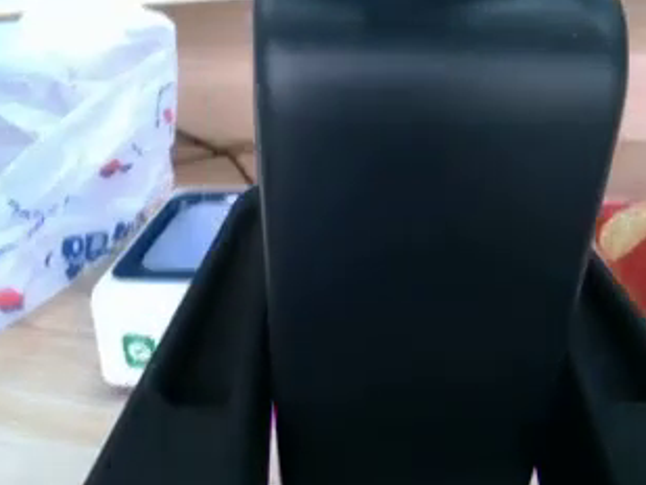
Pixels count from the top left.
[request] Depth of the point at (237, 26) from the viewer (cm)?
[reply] 68.0 cm
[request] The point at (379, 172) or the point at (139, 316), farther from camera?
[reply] the point at (139, 316)
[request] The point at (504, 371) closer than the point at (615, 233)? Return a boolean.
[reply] true
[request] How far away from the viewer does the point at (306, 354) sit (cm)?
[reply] 8.1 cm
